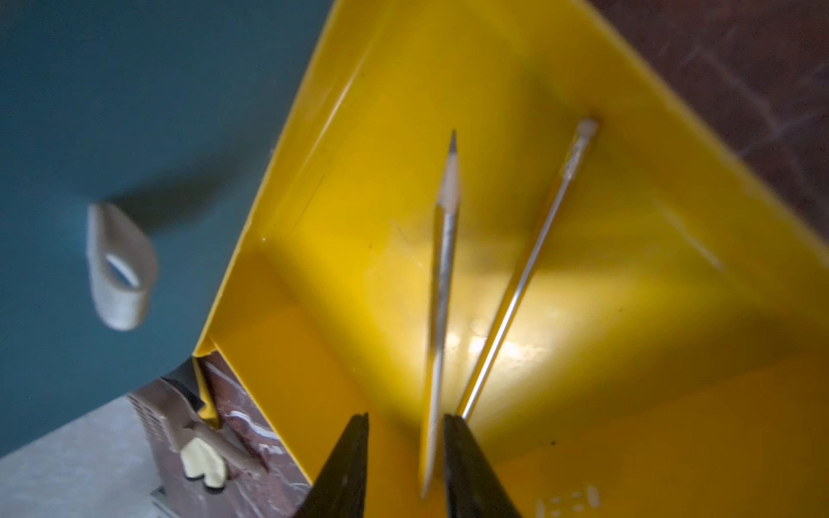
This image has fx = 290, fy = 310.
Which way must you shift to be aligned with the blurred yellow pencil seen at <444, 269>: left or right? Answer: Right
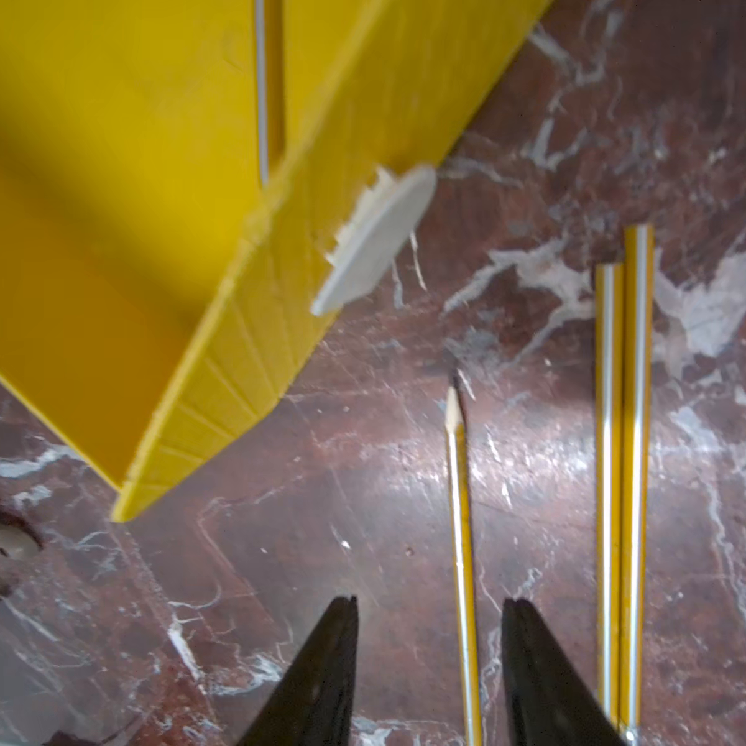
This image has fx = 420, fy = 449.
Which way must you shift to be aligned with the yellow drawer seen at <232, 360>: left or right? Answer: Left
